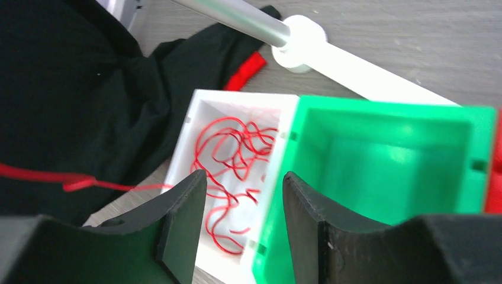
Query: Which side edge, right or left, would the black garment near (95,102) leave the frame through if it took the longest horizontal path out?
Result: Right
Query: Would a small pan to the left move the black garment near (95,102) closer to the edge of the picture?
Result: No
